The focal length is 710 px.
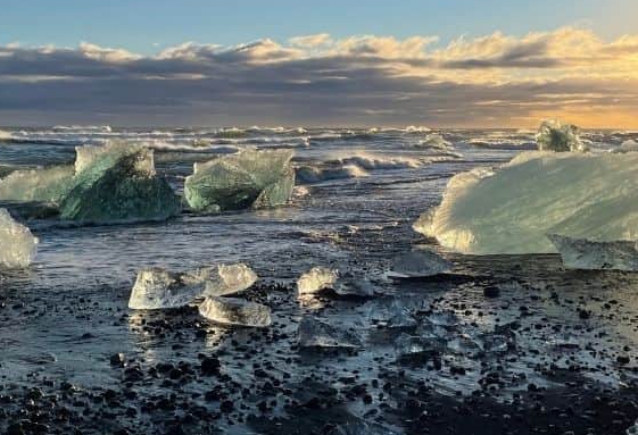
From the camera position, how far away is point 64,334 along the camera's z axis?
16.8 feet

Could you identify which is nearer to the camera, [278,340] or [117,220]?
[278,340]

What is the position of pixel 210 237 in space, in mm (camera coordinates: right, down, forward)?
(-1524, 281, 10011)

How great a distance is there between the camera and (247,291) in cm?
653

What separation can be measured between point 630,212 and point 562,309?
3206 millimetres

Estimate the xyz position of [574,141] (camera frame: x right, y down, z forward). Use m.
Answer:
(6.32, -1.89, 17.50)

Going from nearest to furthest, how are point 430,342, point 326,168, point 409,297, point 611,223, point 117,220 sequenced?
point 430,342
point 409,297
point 611,223
point 117,220
point 326,168

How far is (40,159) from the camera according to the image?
94.7ft

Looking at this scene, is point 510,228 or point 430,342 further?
point 510,228

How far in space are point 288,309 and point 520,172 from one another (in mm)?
4572

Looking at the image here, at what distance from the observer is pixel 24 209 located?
43.6 feet

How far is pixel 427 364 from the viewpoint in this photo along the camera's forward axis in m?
4.47

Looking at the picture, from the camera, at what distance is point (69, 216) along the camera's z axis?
1220 cm

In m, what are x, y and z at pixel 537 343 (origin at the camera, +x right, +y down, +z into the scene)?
(1.48, 0.85, 4.89)

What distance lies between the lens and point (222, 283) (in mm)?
6249

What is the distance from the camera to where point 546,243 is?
28.4 ft

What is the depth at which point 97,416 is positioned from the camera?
12.0 ft

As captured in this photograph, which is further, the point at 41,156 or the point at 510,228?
the point at 41,156

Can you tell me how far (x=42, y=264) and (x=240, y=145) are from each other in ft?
114

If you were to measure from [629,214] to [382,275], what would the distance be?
10.8 feet

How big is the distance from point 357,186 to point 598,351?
1384 centimetres

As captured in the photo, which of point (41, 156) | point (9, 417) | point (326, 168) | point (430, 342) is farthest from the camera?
point (41, 156)

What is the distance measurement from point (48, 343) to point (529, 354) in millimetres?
3216
